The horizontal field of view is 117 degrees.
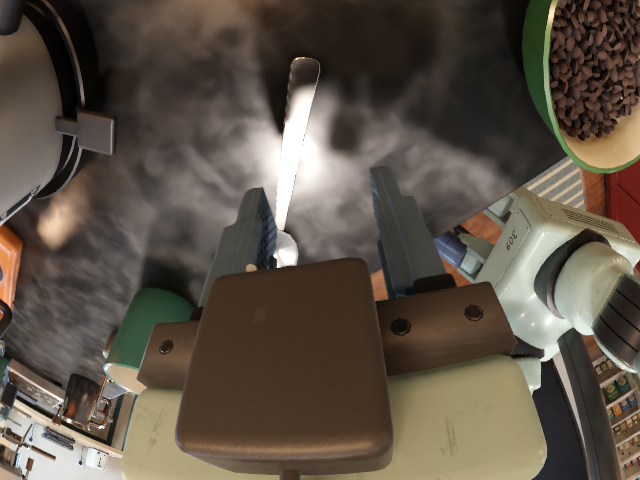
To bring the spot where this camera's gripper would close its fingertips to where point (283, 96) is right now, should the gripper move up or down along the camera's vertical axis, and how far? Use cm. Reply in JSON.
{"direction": "up", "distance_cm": 6.8}

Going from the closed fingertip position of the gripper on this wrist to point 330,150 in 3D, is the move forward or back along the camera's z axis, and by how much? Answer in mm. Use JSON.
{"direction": "forward", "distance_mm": 46}

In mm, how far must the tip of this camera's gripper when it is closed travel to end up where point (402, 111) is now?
86

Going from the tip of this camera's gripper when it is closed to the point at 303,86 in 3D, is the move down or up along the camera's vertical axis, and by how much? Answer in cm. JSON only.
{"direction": "up", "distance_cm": 7.0}

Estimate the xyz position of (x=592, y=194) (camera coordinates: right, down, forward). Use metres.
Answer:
(1.544, -0.258, 1.282)

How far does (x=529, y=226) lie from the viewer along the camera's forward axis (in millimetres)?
399

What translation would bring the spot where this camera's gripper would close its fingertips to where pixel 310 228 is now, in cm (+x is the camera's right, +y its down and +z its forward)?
(-0.8, 1.1, 8.9)

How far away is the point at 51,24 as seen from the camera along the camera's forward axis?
0.11 m

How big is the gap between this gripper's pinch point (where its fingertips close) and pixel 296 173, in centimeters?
6.5

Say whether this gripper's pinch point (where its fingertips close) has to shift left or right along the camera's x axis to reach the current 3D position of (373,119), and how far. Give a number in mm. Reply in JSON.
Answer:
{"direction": "right", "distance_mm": 34}

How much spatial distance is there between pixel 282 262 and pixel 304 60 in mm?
163

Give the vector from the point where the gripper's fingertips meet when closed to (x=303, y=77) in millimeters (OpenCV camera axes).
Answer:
(-10, -74, 8)

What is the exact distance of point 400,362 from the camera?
6.1cm

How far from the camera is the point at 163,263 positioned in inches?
10.63

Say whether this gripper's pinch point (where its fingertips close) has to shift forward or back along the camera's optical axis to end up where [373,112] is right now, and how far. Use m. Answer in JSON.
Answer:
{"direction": "forward", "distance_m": 0.029}

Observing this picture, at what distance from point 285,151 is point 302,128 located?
0.02 m

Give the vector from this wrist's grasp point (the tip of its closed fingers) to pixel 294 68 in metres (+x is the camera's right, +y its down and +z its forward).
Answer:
(-0.015, -0.079, 0.004)

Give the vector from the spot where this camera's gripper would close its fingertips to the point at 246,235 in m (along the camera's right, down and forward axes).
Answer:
(-0.030, 0.019, -0.035)

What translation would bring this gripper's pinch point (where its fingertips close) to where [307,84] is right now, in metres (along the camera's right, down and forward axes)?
(-0.008, -0.071, 0.011)
